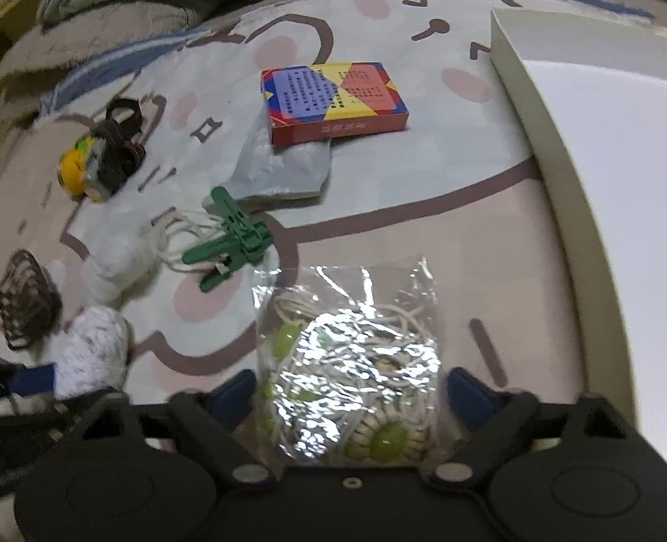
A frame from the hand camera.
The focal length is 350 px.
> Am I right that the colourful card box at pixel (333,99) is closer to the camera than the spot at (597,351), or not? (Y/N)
N
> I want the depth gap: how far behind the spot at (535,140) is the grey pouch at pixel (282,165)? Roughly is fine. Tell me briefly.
Close to 4cm.
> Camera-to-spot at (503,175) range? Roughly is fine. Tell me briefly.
Estimated at 18cm.
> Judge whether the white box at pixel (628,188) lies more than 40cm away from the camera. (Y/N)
N
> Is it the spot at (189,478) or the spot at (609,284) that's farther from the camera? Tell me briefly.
The spot at (609,284) is further away.
